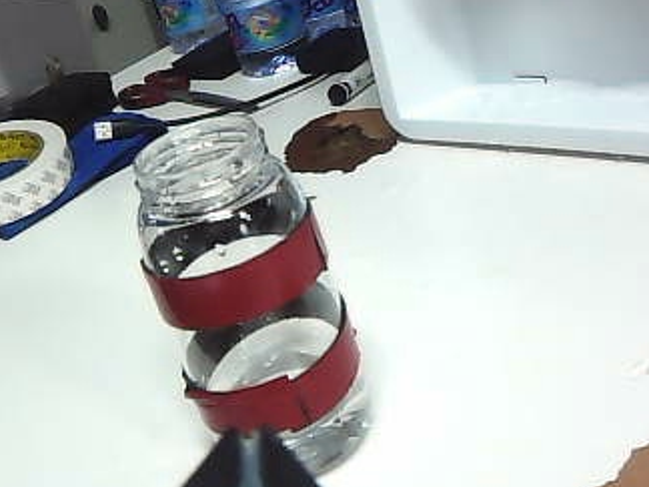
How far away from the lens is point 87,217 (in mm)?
602

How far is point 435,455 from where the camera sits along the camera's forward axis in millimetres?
332

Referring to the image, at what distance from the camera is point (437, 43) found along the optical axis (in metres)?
0.545

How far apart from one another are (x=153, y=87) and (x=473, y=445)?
1.849 feet

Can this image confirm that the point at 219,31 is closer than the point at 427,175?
No

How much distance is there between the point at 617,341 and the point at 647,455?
0.063 meters

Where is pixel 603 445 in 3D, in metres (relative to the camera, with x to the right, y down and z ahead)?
(0.091, 0.066, 0.315)

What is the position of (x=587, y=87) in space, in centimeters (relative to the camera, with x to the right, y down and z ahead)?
(14.3, -8.6, 51.4)

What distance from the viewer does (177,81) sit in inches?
31.43

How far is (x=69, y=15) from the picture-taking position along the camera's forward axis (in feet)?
7.214

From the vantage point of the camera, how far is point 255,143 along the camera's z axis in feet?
0.966

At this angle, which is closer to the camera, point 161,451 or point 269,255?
point 269,255

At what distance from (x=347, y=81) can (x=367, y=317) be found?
0.305m

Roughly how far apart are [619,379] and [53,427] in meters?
0.242

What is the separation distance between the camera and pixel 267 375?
0.309 metres

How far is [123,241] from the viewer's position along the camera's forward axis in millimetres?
556

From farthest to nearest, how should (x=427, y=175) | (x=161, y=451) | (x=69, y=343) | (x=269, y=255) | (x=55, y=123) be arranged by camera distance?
(x=55, y=123) > (x=427, y=175) > (x=69, y=343) > (x=161, y=451) > (x=269, y=255)

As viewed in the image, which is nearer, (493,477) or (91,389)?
(493,477)

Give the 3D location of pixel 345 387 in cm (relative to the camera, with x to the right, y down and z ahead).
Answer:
(0.7, 5.1, 32.4)

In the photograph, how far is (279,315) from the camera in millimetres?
300

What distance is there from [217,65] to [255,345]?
53.8 cm

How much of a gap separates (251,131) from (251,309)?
0.059m

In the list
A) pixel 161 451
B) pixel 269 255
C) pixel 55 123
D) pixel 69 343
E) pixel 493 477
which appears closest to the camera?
pixel 269 255
